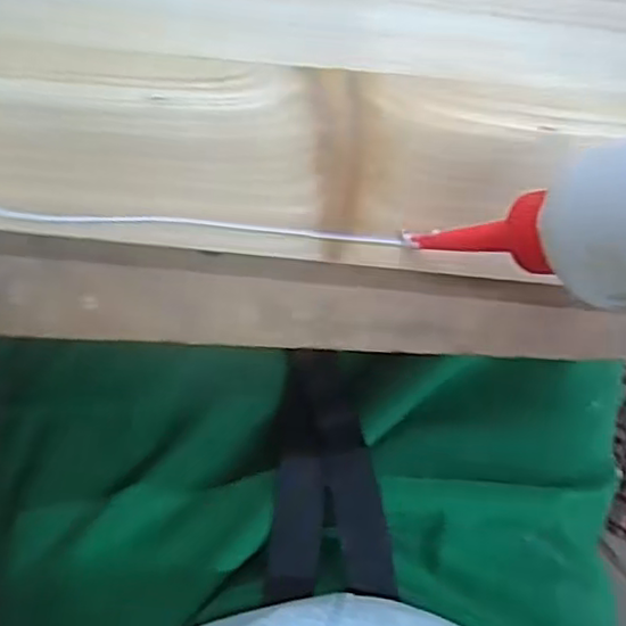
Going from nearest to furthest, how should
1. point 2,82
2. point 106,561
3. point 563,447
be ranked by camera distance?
1. point 2,82
2. point 106,561
3. point 563,447

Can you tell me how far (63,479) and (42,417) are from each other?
36 millimetres

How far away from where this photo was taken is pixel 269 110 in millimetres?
311

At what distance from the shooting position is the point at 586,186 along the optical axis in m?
0.220

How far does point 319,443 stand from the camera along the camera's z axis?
1.263ft

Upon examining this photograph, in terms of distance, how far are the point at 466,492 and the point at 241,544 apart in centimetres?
12.4

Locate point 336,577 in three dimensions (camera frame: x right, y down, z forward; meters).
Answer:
(0.010, 0.126, 0.368)

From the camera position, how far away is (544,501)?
1.382 ft

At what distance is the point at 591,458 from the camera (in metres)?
0.468

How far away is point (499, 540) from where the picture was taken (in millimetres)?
410

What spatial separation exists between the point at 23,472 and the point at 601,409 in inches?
13.74

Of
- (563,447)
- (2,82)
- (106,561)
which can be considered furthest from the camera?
(563,447)

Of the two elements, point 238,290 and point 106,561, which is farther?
point 106,561

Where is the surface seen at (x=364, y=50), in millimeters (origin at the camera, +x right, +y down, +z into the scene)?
(22, -116, 320)

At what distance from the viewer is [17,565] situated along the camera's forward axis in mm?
395

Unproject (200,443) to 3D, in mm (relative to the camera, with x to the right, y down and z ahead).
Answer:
(-63, 70, 407)

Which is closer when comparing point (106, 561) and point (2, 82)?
point (2, 82)

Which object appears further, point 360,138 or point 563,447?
point 563,447

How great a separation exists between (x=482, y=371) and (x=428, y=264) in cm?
14.9

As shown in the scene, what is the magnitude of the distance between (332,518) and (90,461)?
0.443 ft

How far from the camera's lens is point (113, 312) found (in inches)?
12.35

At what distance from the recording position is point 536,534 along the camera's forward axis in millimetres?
415

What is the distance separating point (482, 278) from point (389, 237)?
0.044 metres
